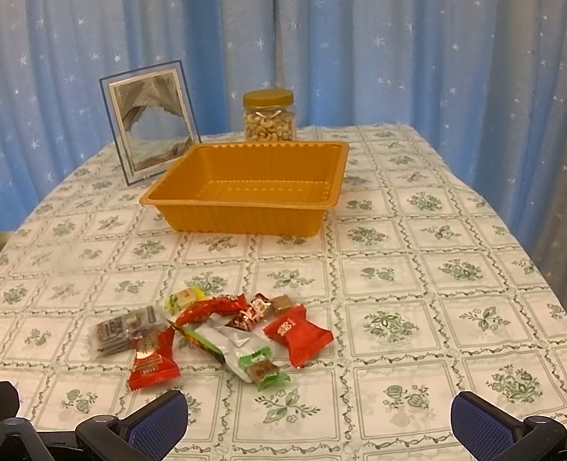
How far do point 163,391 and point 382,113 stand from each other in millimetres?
881

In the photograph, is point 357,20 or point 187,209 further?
point 357,20

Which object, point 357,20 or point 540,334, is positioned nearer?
point 540,334

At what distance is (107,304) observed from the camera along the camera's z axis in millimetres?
455

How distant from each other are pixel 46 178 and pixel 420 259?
112.9 cm

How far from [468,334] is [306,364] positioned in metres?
0.163

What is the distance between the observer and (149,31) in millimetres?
921

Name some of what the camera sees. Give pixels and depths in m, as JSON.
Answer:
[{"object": "tablecloth", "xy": [429, 275], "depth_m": 0.446}]

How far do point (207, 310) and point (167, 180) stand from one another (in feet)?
0.933

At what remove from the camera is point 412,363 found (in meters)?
0.337

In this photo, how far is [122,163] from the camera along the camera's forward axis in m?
0.725

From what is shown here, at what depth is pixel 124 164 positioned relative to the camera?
2.382 feet

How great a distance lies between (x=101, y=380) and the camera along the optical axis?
35.2cm

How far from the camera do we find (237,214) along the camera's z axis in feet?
1.745

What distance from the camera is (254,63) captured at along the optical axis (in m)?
0.933

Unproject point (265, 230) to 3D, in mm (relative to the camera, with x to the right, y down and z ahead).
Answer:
(-24, -1, 546)

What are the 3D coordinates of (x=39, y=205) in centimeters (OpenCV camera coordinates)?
(-51.6, -7.3, 74.7)

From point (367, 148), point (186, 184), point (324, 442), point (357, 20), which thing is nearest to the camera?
point (324, 442)
